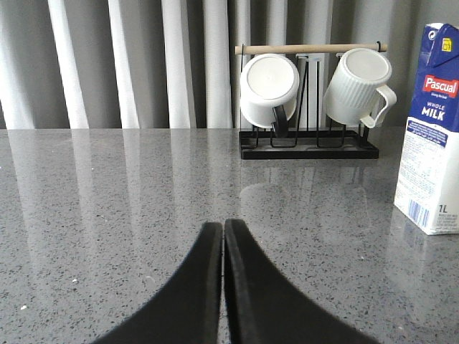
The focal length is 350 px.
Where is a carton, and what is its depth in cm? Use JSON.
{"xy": [427, 184], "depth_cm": 35.9}
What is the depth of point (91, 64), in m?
0.750
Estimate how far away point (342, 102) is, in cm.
54.6
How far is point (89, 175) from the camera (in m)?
0.521
